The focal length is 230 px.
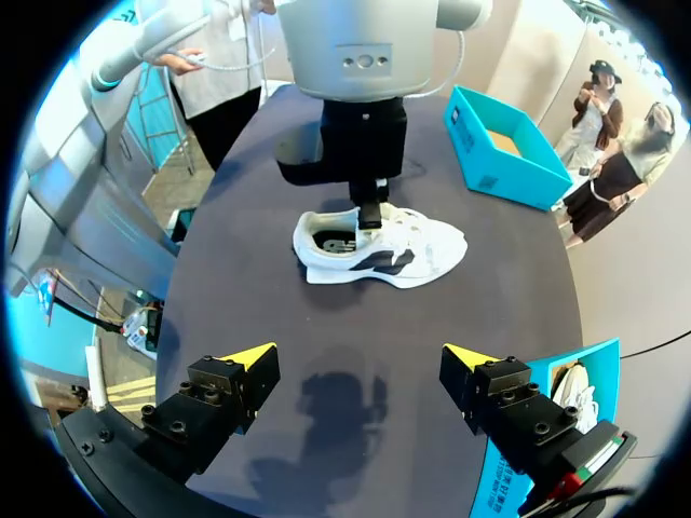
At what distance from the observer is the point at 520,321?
1.207ft

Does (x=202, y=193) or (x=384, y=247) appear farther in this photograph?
(x=202, y=193)

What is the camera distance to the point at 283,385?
1.003 feet

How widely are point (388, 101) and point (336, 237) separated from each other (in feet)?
0.826

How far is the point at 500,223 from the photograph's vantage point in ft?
1.503

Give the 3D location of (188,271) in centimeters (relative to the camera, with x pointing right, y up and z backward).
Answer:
(-34.8, -1.2, -36.6)

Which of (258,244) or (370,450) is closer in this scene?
(370,450)

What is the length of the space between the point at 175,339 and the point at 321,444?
1.063 feet

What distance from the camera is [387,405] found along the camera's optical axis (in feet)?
0.999

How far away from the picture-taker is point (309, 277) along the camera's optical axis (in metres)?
0.366

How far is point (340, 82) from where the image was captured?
96 millimetres

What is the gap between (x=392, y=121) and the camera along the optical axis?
0.138 m

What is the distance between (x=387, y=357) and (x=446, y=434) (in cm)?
17.9

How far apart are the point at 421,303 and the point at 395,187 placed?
25.8 cm

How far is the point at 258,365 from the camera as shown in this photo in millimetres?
88

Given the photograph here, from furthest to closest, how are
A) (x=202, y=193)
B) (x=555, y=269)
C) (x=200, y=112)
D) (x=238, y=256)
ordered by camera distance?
(x=202, y=193), (x=200, y=112), (x=555, y=269), (x=238, y=256)

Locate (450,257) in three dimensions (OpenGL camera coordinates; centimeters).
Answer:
(14.9, 1.4, -35.5)

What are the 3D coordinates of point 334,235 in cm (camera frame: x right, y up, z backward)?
(-4.2, 4.8, -36.0)

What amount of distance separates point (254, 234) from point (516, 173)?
1.938 ft

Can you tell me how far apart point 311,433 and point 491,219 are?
561mm

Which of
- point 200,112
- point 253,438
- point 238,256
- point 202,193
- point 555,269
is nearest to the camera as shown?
point 253,438

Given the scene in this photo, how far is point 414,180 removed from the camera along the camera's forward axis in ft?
1.596

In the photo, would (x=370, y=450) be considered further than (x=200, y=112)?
No
